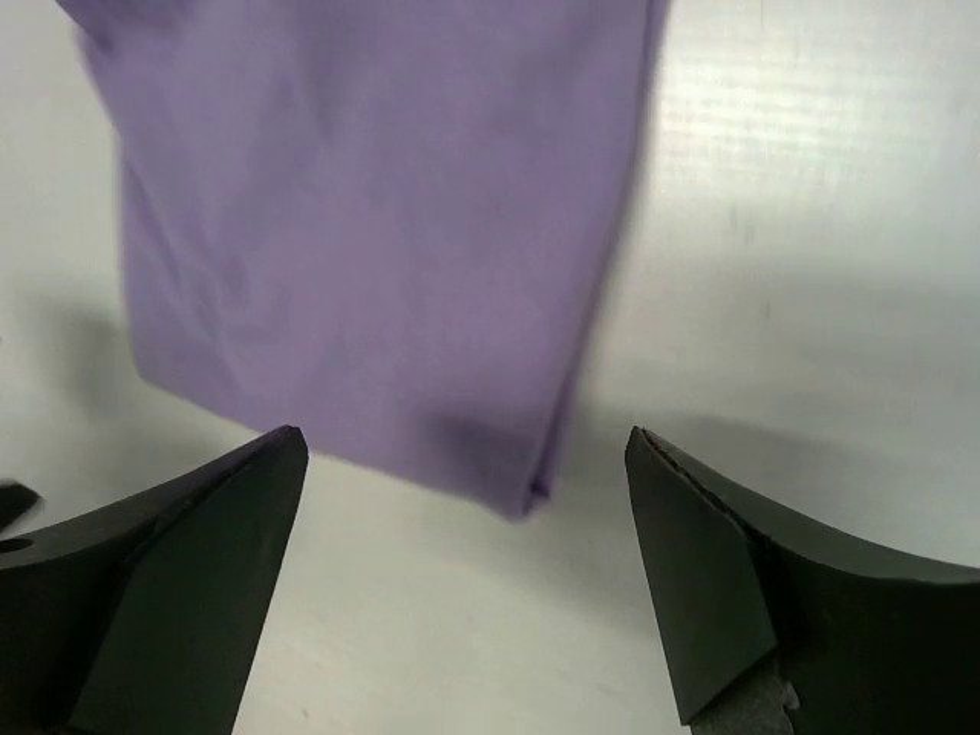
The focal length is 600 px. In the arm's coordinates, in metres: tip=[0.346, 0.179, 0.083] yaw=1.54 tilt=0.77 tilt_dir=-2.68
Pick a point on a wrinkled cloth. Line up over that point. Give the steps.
Wrinkled cloth: pixel (372, 192)
Spot straight below the gripper: (554, 385)
Error right in the picture ≈ -0.071 m
Error up in the picture ≈ 0.066 m
Picture right, in the arm's axes = (cos(yaw), sin(yaw)) = (cos(1.54), sin(1.54)) = (0.031, 1.000)
Picture up, in the arm's axes = (-sin(yaw), cos(yaw)) = (-1.000, 0.031)
Move = error right * picture right + error up * picture up = -0.071 * (0.031, 1.000) + 0.066 * (-1.000, 0.031) = (-0.068, -0.069) m
New position = tip + move = (0.346, 0.179) + (-0.068, -0.069) = (0.278, 0.110) m
Distance to move = sqrt((-0.068)^2 + (-0.069)^2) = 0.097 m
Lined up before moving (within 0.02 m)? 0.097 >= 0.02, so no
